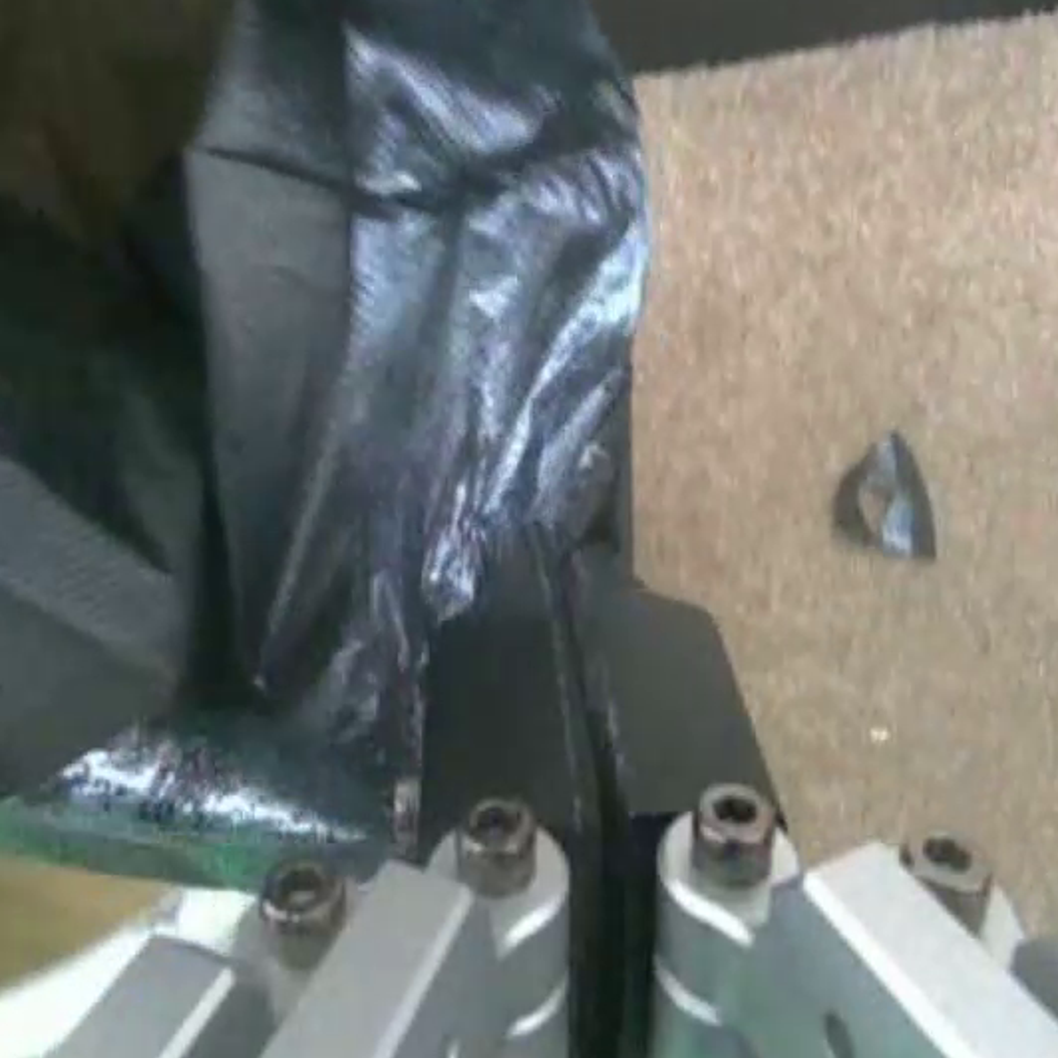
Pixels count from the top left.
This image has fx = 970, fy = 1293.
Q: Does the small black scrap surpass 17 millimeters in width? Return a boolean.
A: True
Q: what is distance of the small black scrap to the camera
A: 431 millimeters.
